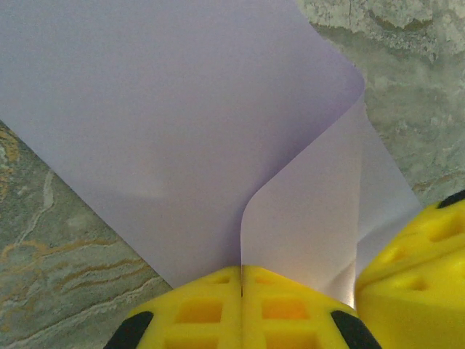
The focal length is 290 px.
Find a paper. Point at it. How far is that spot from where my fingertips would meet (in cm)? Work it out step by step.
Where the fingertips would meet: pixel (240, 282), depth ≈ 9.3 cm
Paper: pixel (167, 108), depth ≈ 8.7 cm
Forward = object depth - fingertip depth = 8.7 - 9.3 = -0.6 cm
Right of the fingertips ≈ -2.2 cm
Down from the fingertips ≈ -5.5 cm
Distance = √(forward² + right² + down²) = √((-0.6)² + (-2.2)² + (-5.5)²) = 6.0 cm
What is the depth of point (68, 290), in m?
0.076
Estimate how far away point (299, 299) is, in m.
0.069
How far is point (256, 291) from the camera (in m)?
0.072
